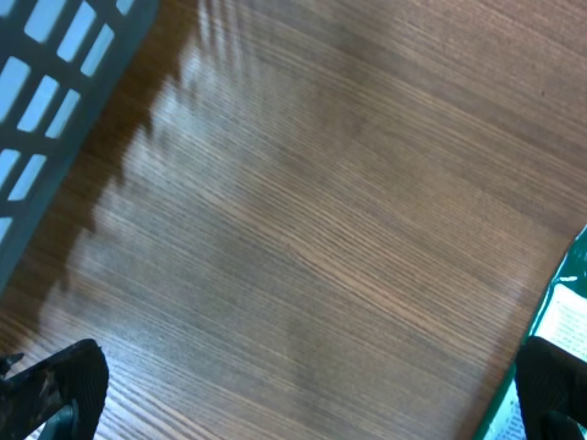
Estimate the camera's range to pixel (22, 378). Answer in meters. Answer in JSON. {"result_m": 0.075}
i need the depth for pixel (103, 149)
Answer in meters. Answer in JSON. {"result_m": 0.261}
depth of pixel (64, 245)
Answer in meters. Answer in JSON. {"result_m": 0.262}
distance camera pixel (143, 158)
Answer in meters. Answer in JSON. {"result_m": 0.260}
